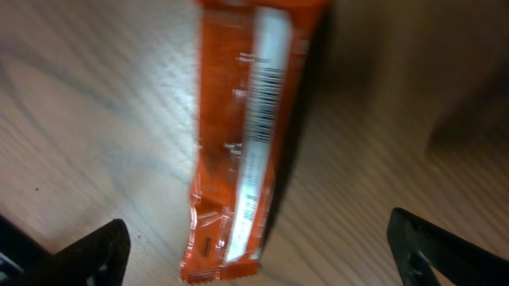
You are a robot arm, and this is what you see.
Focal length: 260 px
Before approaching the wrapper located at x=257, y=32, the arm must first move 0 cm to the right and 7 cm up.
The axial distance from the jaws to the wrapper located at x=257, y=32 is 3 cm.
